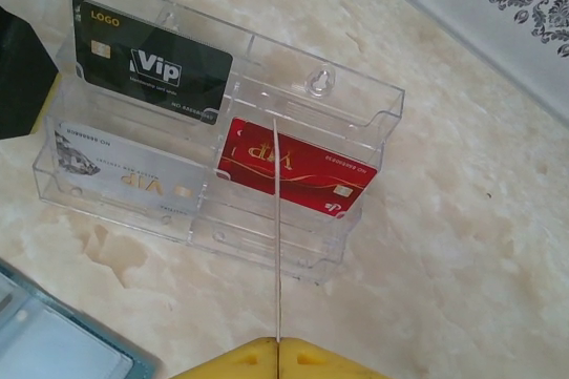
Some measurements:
Which way sideways should the black VIP card near (133, 58) move so that it sits halfway across the photo horizontally?
Right
Is the red VIP card near (322, 181) down or up from the black VIP card near (133, 58) as it appears in the image?
Down
From the viewpoint of the camera, is the red VIP card near (322, 181) to the right or left of the black VIP card near (133, 58)?
Right
